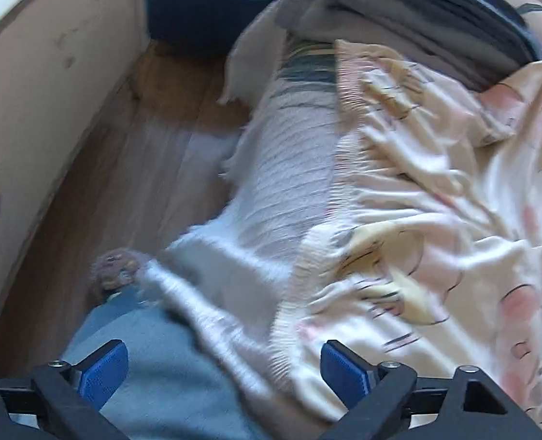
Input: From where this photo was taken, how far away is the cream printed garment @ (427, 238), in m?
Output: Depth: 0.211 metres.
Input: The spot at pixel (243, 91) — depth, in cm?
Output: Somewhere near 55.8 centimetres.
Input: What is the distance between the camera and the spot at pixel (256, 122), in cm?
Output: 36.8 centimetres.
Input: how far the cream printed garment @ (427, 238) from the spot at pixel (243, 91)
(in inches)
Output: I get 17.0 inches.
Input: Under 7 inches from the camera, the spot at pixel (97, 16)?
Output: No.
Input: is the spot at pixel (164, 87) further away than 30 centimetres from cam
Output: Yes.
